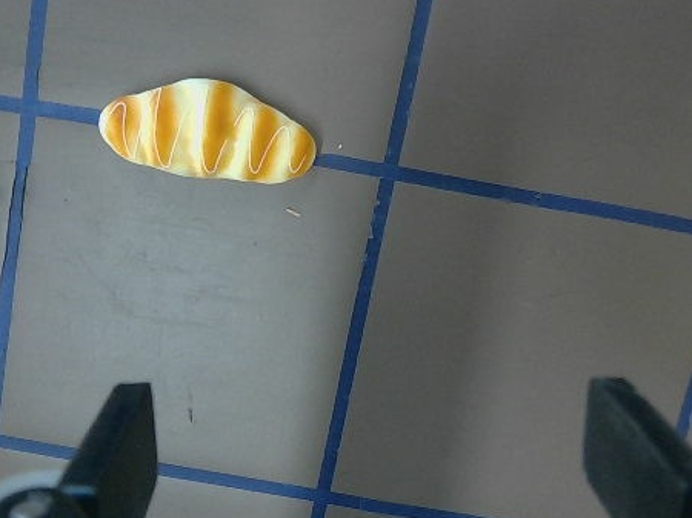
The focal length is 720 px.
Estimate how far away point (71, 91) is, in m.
0.46
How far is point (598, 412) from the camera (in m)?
0.14
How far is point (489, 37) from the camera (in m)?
0.45
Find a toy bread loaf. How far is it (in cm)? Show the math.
Pixel: (194, 126)
Edges: (99, 120), (310, 136)
Apparent size = √((310 − 99)² + (136 − 120)²) = 212 px
Actual size ≈ 13.0 cm
Depth = focal length × actual size / apparent size = 720 × 13.0 / 212 = 44.2 cm
